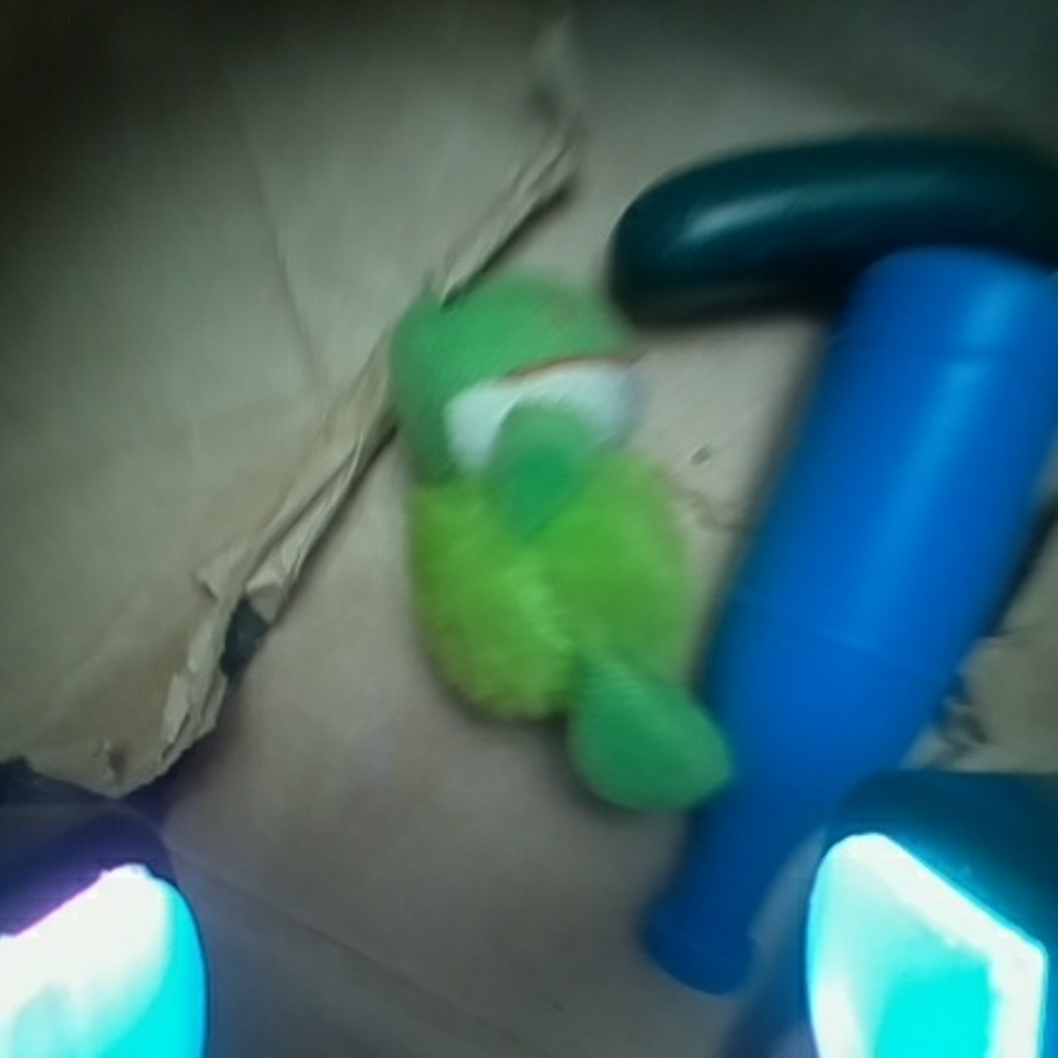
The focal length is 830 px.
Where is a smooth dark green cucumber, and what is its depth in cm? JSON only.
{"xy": [766, 226], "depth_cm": 11.8}
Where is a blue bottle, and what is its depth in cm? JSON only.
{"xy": [889, 539], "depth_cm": 10.4}
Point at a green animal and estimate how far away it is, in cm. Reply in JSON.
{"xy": [556, 596], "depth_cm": 10.1}
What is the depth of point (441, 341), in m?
0.104
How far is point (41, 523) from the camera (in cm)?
13.4
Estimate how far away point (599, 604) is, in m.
0.100
